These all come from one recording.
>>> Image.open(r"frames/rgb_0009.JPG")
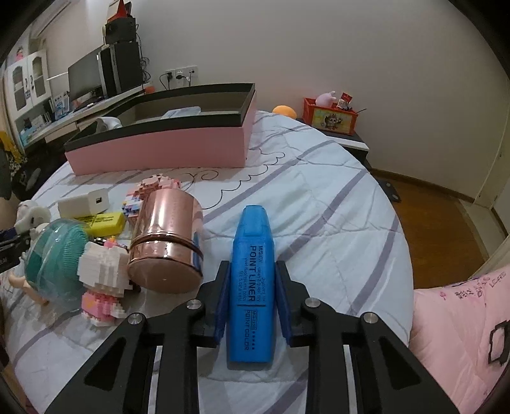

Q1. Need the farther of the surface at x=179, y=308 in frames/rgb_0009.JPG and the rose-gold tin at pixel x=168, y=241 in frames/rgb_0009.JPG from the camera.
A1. Comparing the surface at x=179, y=308 in frames/rgb_0009.JPG with the rose-gold tin at pixel x=168, y=241 in frames/rgb_0009.JPG, the object at greater depth is the rose-gold tin at pixel x=168, y=241 in frames/rgb_0009.JPG.

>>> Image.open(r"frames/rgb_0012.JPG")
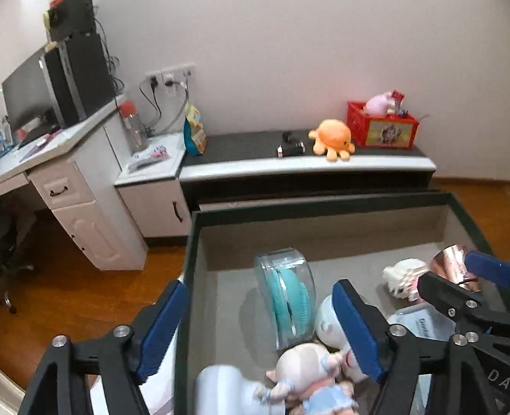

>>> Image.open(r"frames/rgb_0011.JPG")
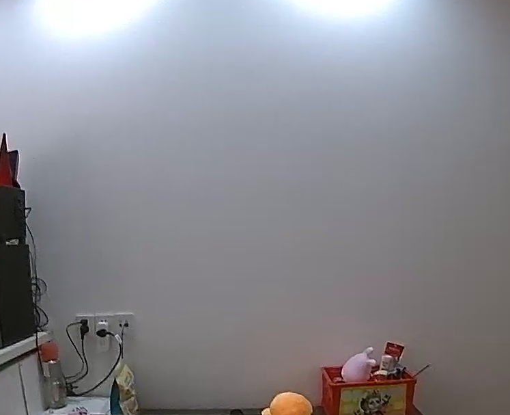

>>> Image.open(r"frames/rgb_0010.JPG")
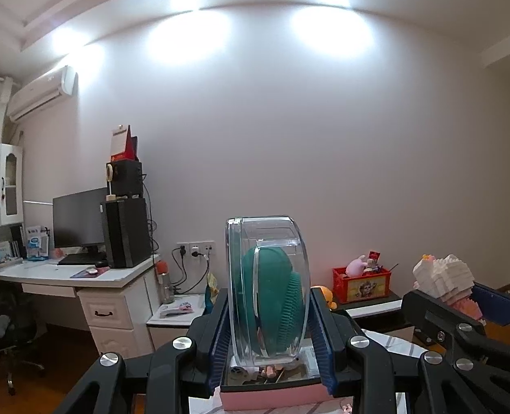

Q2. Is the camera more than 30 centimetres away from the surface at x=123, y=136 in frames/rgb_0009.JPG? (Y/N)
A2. N.

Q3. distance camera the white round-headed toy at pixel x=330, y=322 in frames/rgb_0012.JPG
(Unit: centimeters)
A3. The white round-headed toy at pixel x=330, y=322 in frames/rgb_0012.JPG appears at a camera distance of 13.3 centimetres.

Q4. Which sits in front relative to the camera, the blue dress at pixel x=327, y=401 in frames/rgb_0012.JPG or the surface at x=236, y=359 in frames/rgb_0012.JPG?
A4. Comparing the blue dress at pixel x=327, y=401 in frames/rgb_0012.JPG with the surface at x=236, y=359 in frames/rgb_0012.JPG, the nearer to the camera is the blue dress at pixel x=327, y=401 in frames/rgb_0012.JPG.

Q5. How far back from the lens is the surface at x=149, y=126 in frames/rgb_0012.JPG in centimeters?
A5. The photo places the surface at x=149, y=126 in frames/rgb_0012.JPG at a depth of 107.7 centimetres.

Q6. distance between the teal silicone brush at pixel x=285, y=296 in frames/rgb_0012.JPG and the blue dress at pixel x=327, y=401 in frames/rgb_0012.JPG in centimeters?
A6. A string stretched from the teal silicone brush at pixel x=285, y=296 in frames/rgb_0012.JPG to the blue dress at pixel x=327, y=401 in frames/rgb_0012.JPG would measure 7.4 centimetres.

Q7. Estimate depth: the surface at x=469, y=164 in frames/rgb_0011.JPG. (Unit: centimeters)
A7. Measured from the camera, the surface at x=469, y=164 in frames/rgb_0011.JPG is 164.8 centimetres away.

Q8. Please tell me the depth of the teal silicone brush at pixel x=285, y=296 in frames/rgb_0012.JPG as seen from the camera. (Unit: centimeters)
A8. Measured from the camera, the teal silicone brush at pixel x=285, y=296 in frames/rgb_0012.JPG is 14.5 centimetres away.

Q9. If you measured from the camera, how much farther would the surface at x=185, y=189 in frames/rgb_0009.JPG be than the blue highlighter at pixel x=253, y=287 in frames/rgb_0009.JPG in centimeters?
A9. From the viewpoint, the surface at x=185, y=189 in frames/rgb_0009.JPG is farther than the blue highlighter at pixel x=253, y=287 in frames/rgb_0009.JPG by approximately 7.8 centimetres.

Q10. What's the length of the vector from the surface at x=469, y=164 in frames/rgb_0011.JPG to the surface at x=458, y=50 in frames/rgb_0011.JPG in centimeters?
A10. The Euclidean distance from the surface at x=469, y=164 in frames/rgb_0011.JPG to the surface at x=458, y=50 in frames/rgb_0011.JPG measures 56.2 centimetres.

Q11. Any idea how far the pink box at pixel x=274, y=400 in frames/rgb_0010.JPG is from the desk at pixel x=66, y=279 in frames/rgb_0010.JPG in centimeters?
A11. The desk at pixel x=66, y=279 in frames/rgb_0010.JPG lies at a distance from the pink box at pixel x=274, y=400 in frames/rgb_0010.JPG of about 121.4 centimetres.

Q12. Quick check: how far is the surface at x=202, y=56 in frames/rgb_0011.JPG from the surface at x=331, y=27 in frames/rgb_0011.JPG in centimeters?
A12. The surface at x=331, y=27 in frames/rgb_0011.JPG lies at a distance from the surface at x=202, y=56 in frames/rgb_0011.JPG of about 55.3 centimetres.

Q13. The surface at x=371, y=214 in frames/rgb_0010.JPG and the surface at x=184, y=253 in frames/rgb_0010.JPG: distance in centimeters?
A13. The distance separating the surface at x=371, y=214 in frames/rgb_0010.JPG and the surface at x=184, y=253 in frames/rgb_0010.JPG is roughly 122.1 centimetres.

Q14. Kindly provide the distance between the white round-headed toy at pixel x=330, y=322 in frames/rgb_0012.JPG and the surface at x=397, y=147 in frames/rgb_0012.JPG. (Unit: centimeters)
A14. A straight line from the white round-headed toy at pixel x=330, y=322 in frames/rgb_0012.JPG to the surface at x=397, y=147 in frames/rgb_0012.JPG would be 112.8 centimetres long.

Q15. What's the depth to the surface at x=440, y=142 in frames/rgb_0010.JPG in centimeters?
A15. The depth at the surface at x=440, y=142 in frames/rgb_0010.JPG is 149.8 centimetres.

